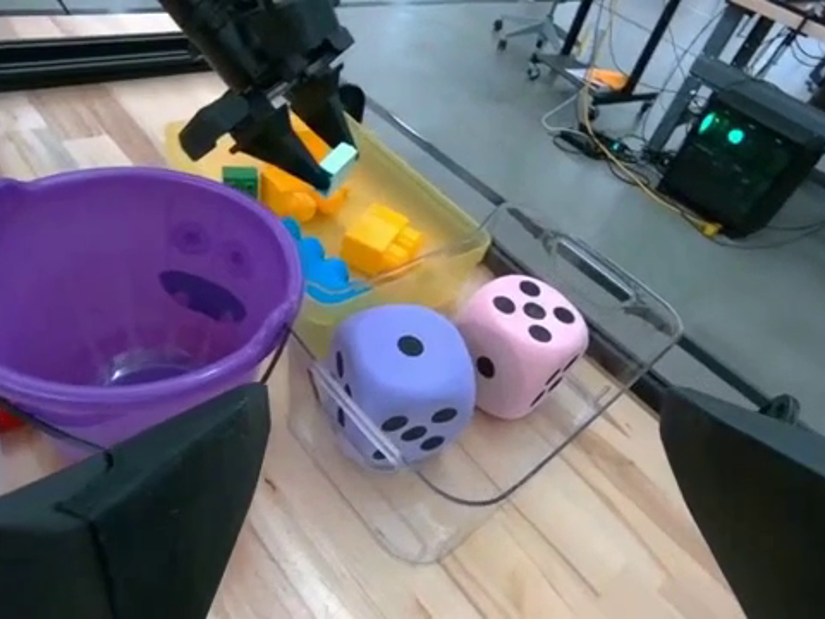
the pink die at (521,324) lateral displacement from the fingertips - Right 6 cm.
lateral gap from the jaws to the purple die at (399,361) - Left 2 cm.
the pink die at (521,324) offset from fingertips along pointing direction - 27 cm.
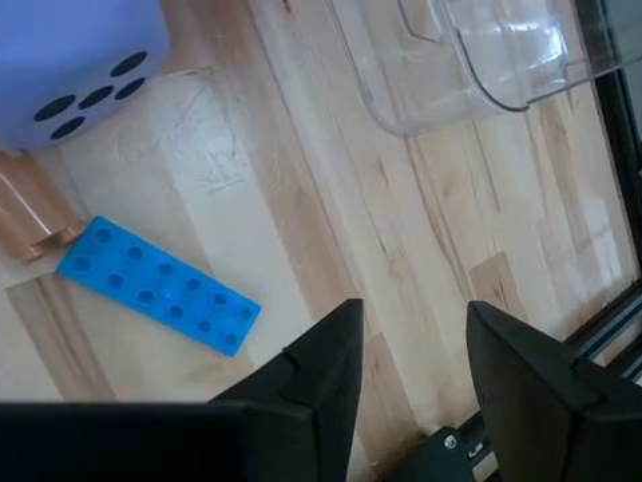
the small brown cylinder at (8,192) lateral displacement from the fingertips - Left 16 cm.
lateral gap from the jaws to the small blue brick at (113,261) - Left 14 cm.
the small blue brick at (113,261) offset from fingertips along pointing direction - 10 cm.
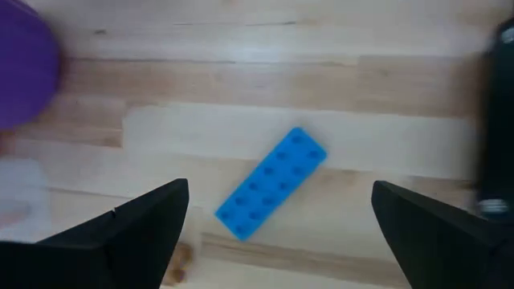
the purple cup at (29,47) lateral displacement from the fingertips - Left 18 cm.
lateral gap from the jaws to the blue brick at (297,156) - Right 2 cm.
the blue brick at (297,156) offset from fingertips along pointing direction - 9 cm.
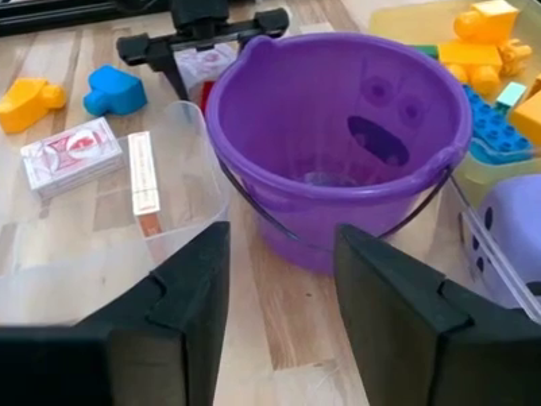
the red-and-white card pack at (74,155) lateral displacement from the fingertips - Left 18 cm.
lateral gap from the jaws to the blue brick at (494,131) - Right 21 cm.
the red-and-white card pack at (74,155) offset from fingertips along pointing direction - 32 cm.
